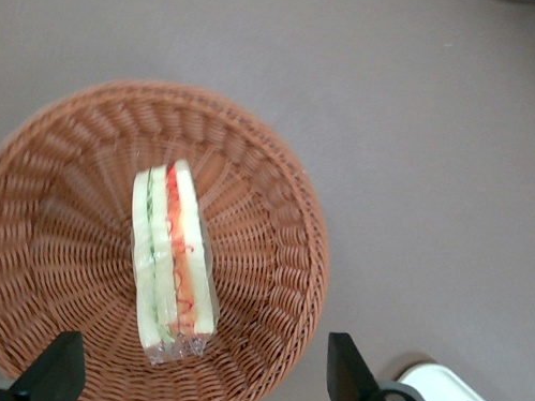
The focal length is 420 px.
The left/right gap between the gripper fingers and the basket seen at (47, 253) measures 6 inches left.
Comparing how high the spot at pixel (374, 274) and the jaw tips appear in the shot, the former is higher.
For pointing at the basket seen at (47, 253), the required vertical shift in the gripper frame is down.
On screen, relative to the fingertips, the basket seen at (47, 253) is higher.
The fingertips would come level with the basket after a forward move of 8 inches.
